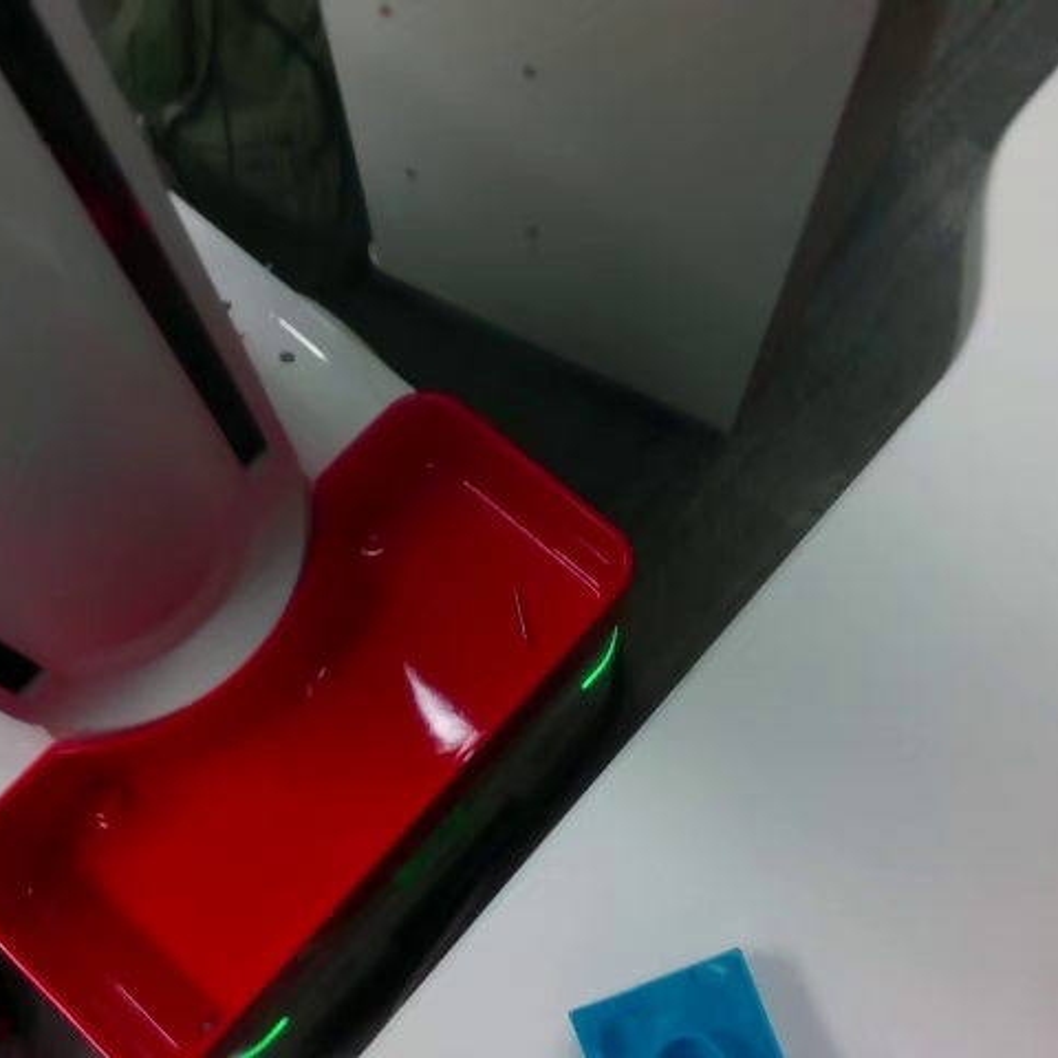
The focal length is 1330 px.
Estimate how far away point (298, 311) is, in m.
0.85
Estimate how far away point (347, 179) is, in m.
1.13
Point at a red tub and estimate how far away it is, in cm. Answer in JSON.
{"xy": [342, 728], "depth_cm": 74.2}
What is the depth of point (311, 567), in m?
0.71
